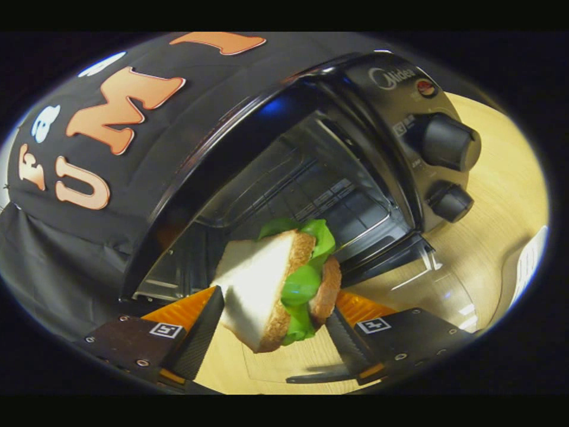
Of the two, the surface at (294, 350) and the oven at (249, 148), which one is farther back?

the surface at (294, 350)

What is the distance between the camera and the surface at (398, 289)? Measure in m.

0.143 metres

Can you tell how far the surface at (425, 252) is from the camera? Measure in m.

0.136 metres

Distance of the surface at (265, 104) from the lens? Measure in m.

0.059 metres

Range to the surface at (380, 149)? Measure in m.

0.075 metres

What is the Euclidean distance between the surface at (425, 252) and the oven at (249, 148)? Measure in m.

0.168 metres

